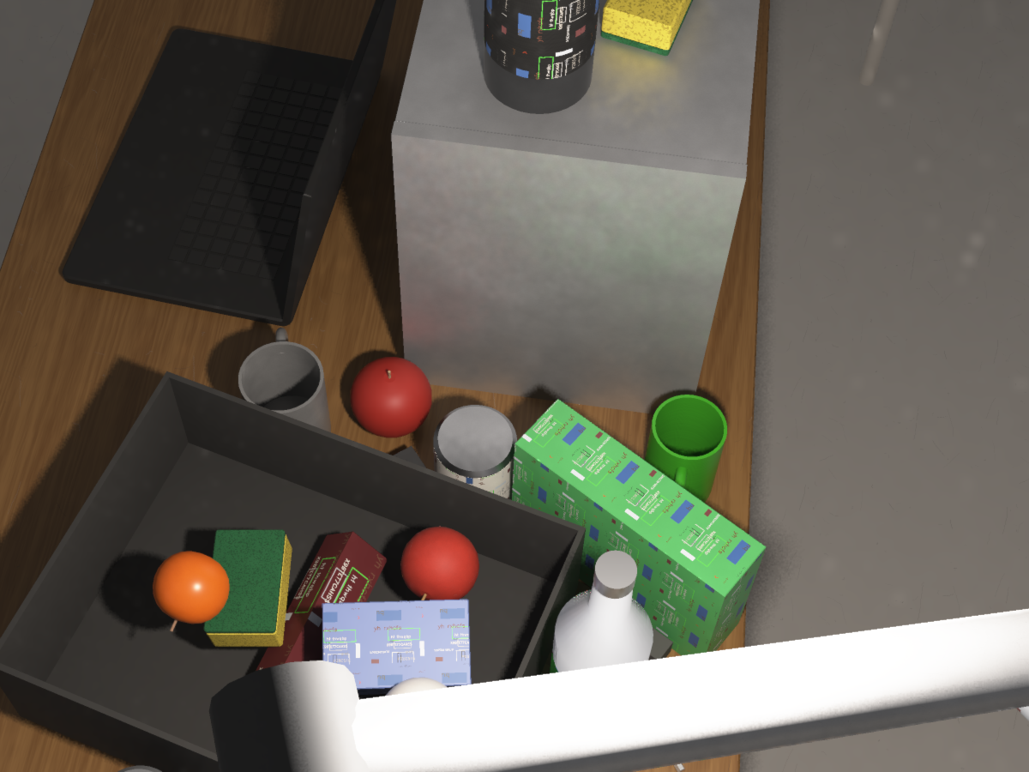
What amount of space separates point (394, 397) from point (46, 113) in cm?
163.6

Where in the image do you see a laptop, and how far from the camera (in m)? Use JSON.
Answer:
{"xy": [229, 173], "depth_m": 1.683}

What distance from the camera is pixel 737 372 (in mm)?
1585

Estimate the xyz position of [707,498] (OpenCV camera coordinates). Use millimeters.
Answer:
(181, 106, 1508)

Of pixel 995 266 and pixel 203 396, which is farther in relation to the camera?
pixel 995 266

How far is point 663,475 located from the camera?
134.1cm

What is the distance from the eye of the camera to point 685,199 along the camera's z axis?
127.5 centimetres

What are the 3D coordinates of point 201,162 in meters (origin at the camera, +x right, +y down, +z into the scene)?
(-0.330, -0.236, 1.691)

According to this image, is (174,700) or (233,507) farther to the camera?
(233,507)

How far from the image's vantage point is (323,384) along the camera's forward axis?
1.461 m

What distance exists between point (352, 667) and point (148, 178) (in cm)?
63.9

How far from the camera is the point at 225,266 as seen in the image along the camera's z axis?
1.620 meters

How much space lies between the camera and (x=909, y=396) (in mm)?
2595

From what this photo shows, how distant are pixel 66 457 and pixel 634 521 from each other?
56.0 centimetres

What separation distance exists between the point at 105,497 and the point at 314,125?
0.527m

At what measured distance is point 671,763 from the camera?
728mm

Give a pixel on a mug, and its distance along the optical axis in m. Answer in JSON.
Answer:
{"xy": [688, 437], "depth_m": 1.507}

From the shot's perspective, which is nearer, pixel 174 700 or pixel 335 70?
pixel 174 700

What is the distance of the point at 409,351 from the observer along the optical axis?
4.993 feet
